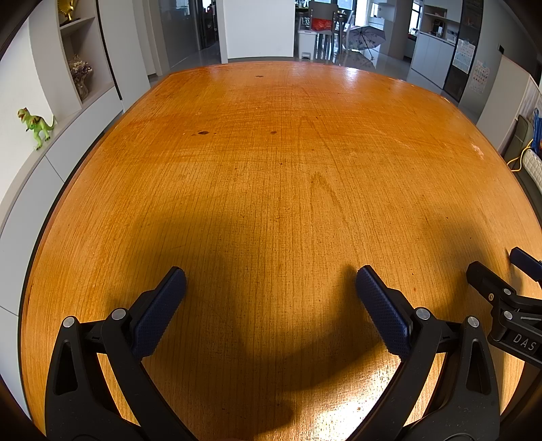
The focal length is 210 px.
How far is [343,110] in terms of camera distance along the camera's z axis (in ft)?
0.76

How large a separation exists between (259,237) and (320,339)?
7.0 cm

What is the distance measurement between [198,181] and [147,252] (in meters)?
0.07

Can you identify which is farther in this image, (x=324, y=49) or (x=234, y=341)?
(x=324, y=49)

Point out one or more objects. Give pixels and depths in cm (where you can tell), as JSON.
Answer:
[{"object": "orange-brown wooden table", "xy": [271, 152], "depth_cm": 17.5}, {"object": "green toy dinosaur", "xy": [35, 123]}]

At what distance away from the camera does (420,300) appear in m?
0.10

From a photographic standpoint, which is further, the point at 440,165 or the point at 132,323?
the point at 440,165

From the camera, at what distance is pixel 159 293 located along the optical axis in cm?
8.0

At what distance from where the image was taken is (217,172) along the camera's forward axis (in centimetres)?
16.1

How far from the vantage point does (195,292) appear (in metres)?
0.11

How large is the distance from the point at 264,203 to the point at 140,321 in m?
0.11

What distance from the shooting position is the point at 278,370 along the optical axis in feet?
0.28

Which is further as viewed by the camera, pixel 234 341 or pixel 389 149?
pixel 389 149

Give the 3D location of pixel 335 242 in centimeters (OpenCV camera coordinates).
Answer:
(3.9, 1.5, 12.6)

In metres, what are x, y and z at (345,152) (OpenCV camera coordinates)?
(0.067, -0.061, 0.178)

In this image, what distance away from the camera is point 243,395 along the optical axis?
7.6 centimetres

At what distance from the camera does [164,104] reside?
0.25 metres

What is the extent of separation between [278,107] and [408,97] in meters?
0.31
